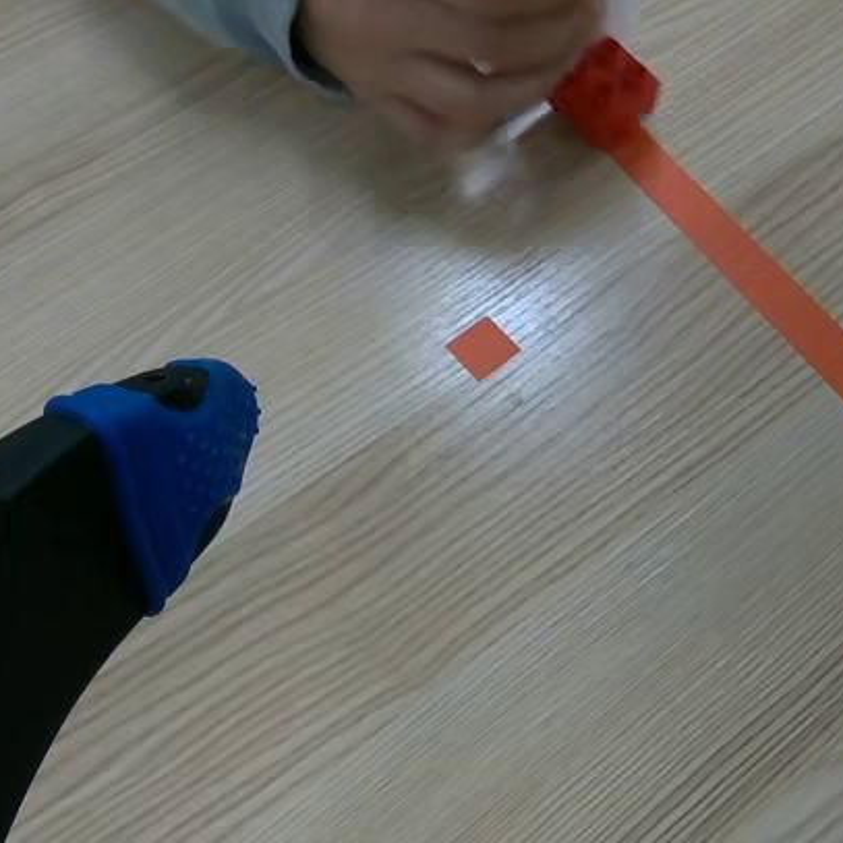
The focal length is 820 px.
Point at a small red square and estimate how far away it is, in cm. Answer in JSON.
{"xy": [481, 346], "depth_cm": 30.6}
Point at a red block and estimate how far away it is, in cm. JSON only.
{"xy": [605, 96], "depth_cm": 32.2}
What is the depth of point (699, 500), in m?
0.28
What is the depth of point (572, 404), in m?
0.29
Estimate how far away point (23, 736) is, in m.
0.08
